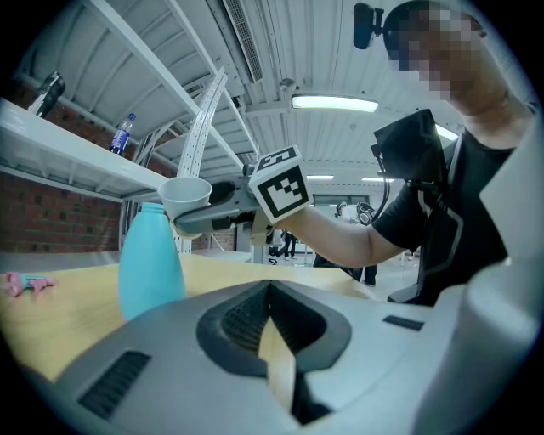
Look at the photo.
Question: Tell me how far into the scene the cup sits, measured from the camera. (in meters)
Answer "can't see it" if you can't see it.
Answer: 0.19

Question: Check which of the point at 206,177 and the point at 352,122 is farther from the camera.
Answer: point at 352,122

